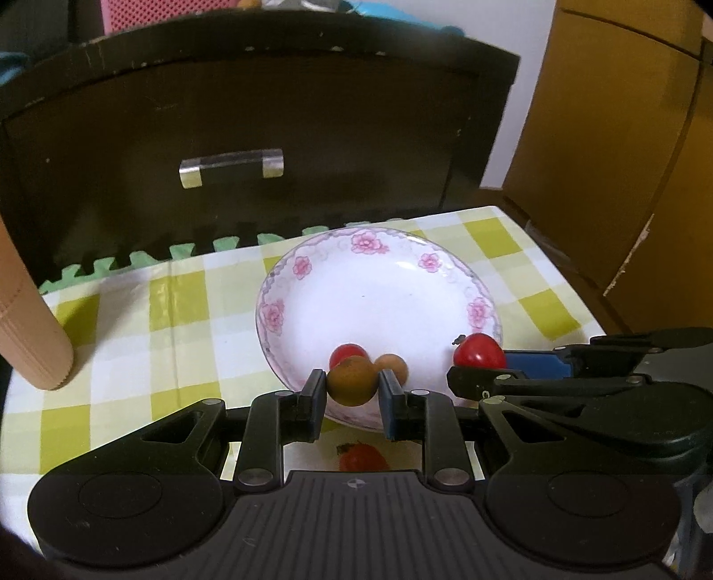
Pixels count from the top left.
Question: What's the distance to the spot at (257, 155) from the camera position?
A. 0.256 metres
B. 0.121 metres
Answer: A

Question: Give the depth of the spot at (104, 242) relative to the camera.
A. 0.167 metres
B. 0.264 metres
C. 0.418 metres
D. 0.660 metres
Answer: B

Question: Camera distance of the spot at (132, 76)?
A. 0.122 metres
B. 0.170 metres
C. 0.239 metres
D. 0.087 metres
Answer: B

